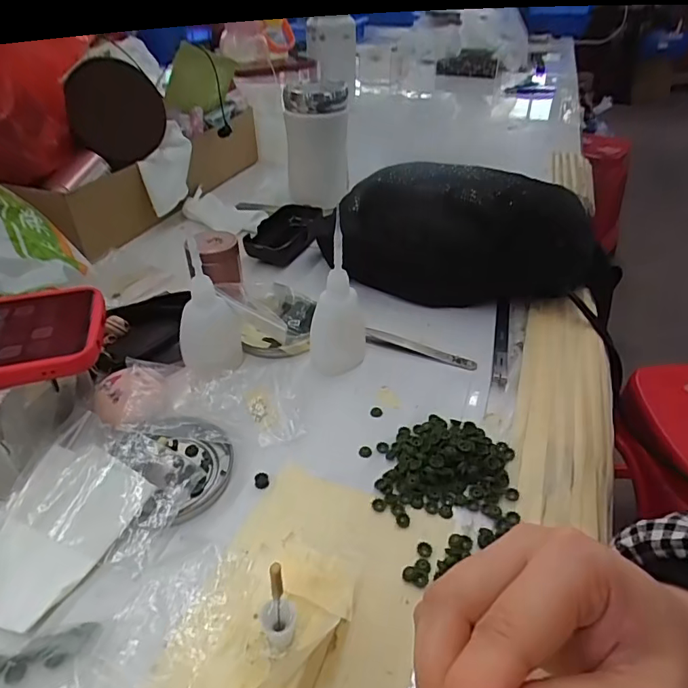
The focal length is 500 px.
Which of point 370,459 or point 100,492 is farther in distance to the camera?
point 370,459

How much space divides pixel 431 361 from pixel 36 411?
27.4 centimetres

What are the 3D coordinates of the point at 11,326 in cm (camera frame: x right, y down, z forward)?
(-19.7, -1.0, 29.8)

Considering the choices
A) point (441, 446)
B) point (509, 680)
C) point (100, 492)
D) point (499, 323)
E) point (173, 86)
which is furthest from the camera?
point (173, 86)

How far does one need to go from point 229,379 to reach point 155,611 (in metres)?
0.167

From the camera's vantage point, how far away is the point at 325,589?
22.4 cm

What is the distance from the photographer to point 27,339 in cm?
28.9

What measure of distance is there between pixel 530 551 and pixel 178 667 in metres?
0.163

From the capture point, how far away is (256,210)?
603mm

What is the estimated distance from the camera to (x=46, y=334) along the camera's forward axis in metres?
0.293

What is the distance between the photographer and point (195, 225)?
1.978 ft

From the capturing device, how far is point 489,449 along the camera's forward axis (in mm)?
319

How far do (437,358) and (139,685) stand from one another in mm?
282

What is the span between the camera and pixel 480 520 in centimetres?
28.9

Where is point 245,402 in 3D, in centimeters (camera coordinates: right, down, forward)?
(-7.1, 4.2, 36.3)

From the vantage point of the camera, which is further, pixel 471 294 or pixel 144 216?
pixel 144 216

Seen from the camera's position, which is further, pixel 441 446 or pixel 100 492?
pixel 441 446

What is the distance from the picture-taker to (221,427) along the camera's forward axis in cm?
33.6

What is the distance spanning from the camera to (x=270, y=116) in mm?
789

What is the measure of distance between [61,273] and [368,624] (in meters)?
0.331

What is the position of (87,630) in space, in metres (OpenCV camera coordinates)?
(-0.121, 0.136, 0.238)

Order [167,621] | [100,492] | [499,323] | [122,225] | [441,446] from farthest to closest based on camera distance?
[122,225] → [499,323] → [441,446] → [100,492] → [167,621]

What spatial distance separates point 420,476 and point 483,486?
0.039 metres
